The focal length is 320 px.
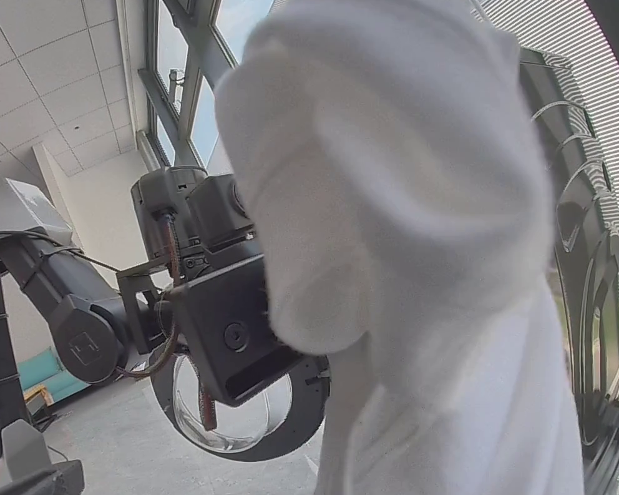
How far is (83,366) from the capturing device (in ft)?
0.658

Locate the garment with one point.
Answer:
(409,324)

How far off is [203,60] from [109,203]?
11.355ft

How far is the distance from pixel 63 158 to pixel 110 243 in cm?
141.0

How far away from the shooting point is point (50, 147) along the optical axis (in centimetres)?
320.9

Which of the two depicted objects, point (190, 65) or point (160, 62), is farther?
point (160, 62)

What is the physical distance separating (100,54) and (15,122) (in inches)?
46.04

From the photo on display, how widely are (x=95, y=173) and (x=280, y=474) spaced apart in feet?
16.043

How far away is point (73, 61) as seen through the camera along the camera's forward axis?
2.296m

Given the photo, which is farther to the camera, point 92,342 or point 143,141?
point 143,141

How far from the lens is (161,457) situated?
51.95 inches

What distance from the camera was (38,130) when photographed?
109.99 inches

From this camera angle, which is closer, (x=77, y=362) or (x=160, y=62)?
(x=77, y=362)

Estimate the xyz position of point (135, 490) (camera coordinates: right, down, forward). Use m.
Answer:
(-0.757, 1.112, 1.077)

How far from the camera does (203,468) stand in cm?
112.5

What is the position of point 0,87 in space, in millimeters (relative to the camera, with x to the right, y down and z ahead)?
(-2532, -1560, 1896)

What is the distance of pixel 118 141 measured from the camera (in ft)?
13.605

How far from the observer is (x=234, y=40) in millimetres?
1617
